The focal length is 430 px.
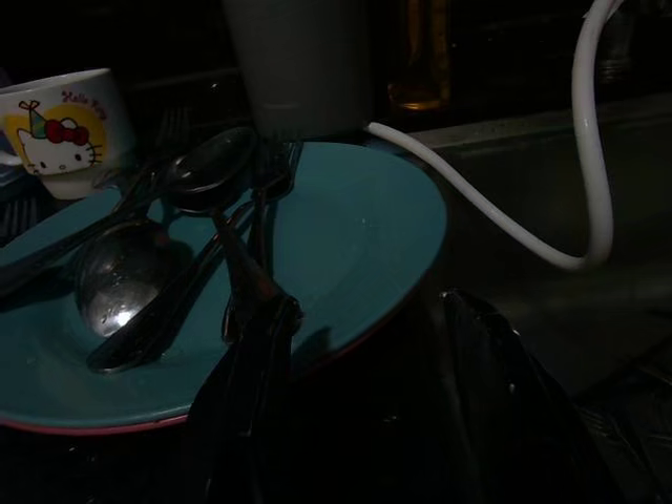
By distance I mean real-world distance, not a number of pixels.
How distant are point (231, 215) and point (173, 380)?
12.0 centimetres

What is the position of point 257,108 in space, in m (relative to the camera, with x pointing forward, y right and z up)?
(0.377, -0.067, 0.125)

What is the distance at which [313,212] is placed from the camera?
241 millimetres

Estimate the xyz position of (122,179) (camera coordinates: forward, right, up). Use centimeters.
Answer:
(28.4, -14.0, 4.7)

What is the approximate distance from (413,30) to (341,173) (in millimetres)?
196

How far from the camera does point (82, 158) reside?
316 mm

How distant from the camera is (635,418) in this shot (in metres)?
0.366

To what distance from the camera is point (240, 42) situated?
0.345 metres

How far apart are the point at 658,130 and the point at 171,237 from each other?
42.3cm

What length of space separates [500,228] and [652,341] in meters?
0.209

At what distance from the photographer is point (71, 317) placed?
0.607 ft

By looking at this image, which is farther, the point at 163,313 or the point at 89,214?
the point at 89,214

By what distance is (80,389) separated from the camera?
0.453ft

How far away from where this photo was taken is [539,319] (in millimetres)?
461

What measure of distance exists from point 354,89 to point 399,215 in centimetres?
20.1

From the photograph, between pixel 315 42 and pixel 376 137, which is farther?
pixel 376 137

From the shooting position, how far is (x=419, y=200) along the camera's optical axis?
20.2cm

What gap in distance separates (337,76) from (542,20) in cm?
25.9

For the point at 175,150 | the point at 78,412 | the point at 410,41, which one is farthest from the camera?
the point at 410,41

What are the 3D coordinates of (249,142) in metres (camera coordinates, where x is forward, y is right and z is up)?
(0.288, -0.056, 0.073)

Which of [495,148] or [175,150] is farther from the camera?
[495,148]

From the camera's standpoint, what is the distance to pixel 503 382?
7.5 centimetres

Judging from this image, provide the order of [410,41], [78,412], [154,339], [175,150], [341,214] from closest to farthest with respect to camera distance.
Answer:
1. [78,412]
2. [154,339]
3. [341,214]
4. [175,150]
5. [410,41]
